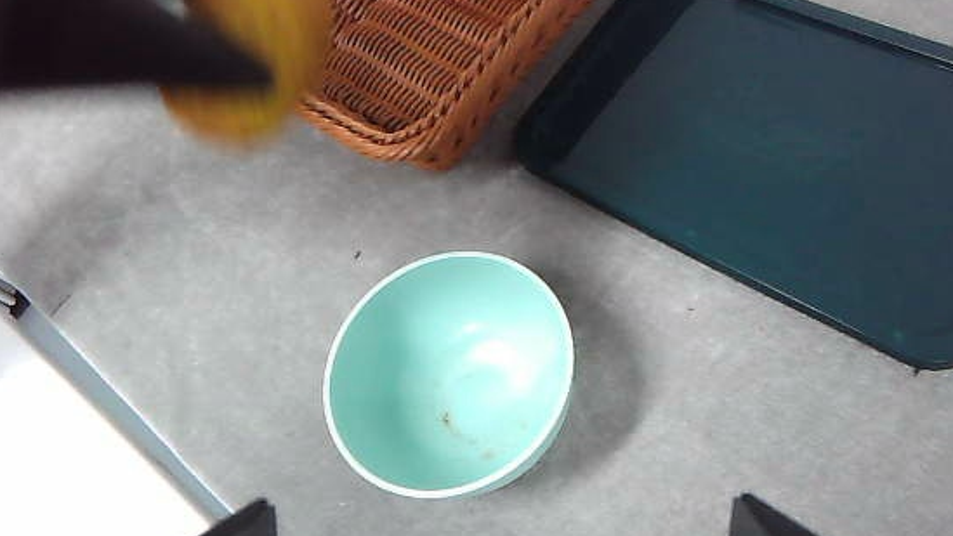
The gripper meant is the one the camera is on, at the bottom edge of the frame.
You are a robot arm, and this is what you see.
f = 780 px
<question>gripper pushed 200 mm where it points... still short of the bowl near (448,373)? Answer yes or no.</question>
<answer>Yes.</answer>
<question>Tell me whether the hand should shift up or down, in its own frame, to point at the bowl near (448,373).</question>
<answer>Down.</answer>
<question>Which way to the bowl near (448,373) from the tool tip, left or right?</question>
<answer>Left.</answer>
